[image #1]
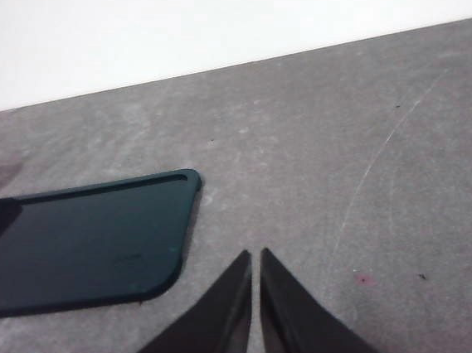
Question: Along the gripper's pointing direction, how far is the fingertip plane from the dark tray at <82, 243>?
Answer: In the pointing direction, the distance still to close between the jaws and the dark tray at <82, 243> is 0.189 meters.

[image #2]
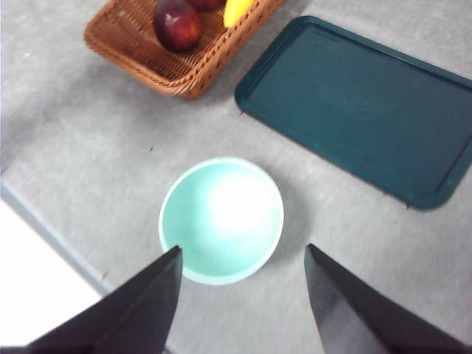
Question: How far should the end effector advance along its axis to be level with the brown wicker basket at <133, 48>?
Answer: For the fingertips to be even with the brown wicker basket at <133, 48>, the arm must advance 0.408 meters.

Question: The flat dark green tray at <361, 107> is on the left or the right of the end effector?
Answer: Compared with the jaws, the flat dark green tray at <361, 107> is off to the right.

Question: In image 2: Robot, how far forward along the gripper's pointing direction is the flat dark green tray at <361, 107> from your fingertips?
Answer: Along the tool axis, the flat dark green tray at <361, 107> sits beyond the tool tip by 0.281 meters.

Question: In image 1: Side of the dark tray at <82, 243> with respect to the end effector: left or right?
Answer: To line up with the dark tray at <82, 243>, the gripper must shift left.

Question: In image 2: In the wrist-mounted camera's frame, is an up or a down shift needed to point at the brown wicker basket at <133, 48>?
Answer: To aim directly at the brown wicker basket at <133, 48>, the end effector must shift, in its own camera frame, up.

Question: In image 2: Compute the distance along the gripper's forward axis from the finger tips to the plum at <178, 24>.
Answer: Along where the gripper points, the separation between its tips and the plum at <178, 24> is 0.355 meters.

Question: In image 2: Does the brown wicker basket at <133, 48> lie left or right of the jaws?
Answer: The side of the gripper that the brown wicker basket at <133, 48> is on is the left.

